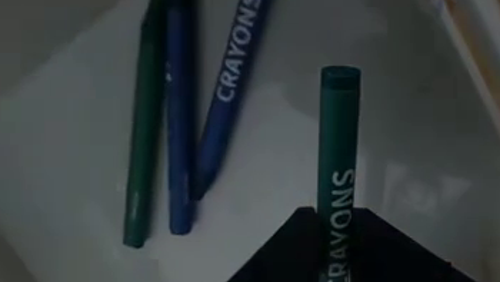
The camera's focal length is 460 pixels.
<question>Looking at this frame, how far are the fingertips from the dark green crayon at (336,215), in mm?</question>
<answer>15</answer>
